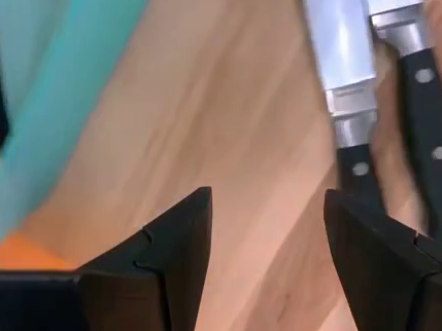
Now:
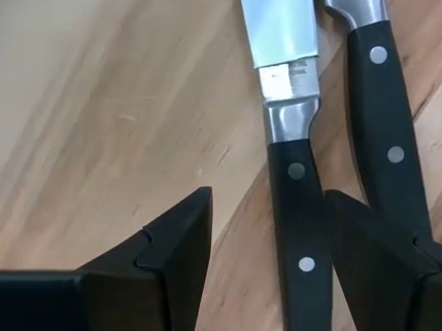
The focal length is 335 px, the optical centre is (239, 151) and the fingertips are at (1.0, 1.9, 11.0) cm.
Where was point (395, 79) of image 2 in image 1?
[436, 93]
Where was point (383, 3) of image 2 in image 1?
[426, 33]
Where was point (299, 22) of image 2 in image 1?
[358, 53]
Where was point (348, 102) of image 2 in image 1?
[400, 112]
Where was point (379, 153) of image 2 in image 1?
[426, 152]
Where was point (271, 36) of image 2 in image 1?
[336, 65]
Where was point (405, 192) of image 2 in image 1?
out of view
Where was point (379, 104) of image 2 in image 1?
[425, 114]
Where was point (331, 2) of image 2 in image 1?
[382, 35]
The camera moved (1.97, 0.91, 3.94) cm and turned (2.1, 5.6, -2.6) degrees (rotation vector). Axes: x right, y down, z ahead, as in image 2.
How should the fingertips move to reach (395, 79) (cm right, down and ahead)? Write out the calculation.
Match in image 1: (436, 93)
Lens distortion: small
With the camera's turn undone = (436, 93) rotated by (-2.1, -5.6, 2.6) degrees = (395, 116)
Parallax in y = 116 - 79 = 37 px
Pixels from centre = 116 - 151 = -35 px
Depth = (focal length * move down - pixels from centre * move ahead) / parallax = (335 * 0.91 - (-35) * 3.94) / 37 = (304.85 - (-137.9)) / 37 = 442.75 / 37 = 12.0 cm
Right of the camera = (x - centre x) * depth / focal length = (395 - 239) * 12.0 / 335 = 5.6 cm
Down from the camera = (y - centre y) * depth / focal length = (79 - 151) * 12.0 / 335 = -2.6 cm
Offset = (right, down, depth) - fingertips = (5.6, -2.6, 12.0) - (1.0, 1.9, 11.0) = (4.6, -4.5, 1.0) cm
Between the fingers? no
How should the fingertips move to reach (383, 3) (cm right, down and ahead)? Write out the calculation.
Match in image 1: (426, 33)
Lens distortion: small
With the camera's turn undone = (426, 33) rotated by (-2.1, -5.6, 2.6) degrees = (388, 59)
Parallax in y = 59 - 3 = 56 px
Pixels from centre = 59 - 151 = -92 px
Depth = (focal length * move down - pixels from centre * move ahead) / parallax = (335 * 0.91 - (-92) * 3.94) / 56 = (304.85 - (-362.48)) / 56 = 667.33 / 56 = 11.9 cm
Right of the camera = (x - centre x) * depth / focal length = (383 - 239) * 11.9 / 335 = 5.1 cm
Down from the camera = (y - centre y) * depth / focal length = (3 - 151) * 11.9 / 335 = -5.3 cm
Offset = (right, down, depth) - fingertips = (5.1, -5.3, 11.9) - (1.0, 1.9, 11.0) = (4.1, -7.2, 0.9) cm
Between the fingers? no
